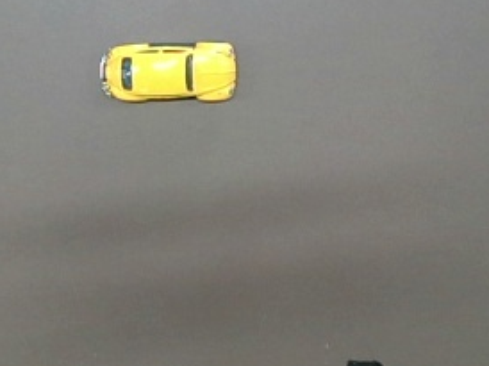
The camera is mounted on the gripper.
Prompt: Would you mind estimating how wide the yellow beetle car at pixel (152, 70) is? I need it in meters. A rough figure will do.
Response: Around 0.04 meters

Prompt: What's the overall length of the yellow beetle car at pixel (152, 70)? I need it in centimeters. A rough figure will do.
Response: Around 11 centimeters

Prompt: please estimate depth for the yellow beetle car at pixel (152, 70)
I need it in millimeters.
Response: Around 544 millimeters

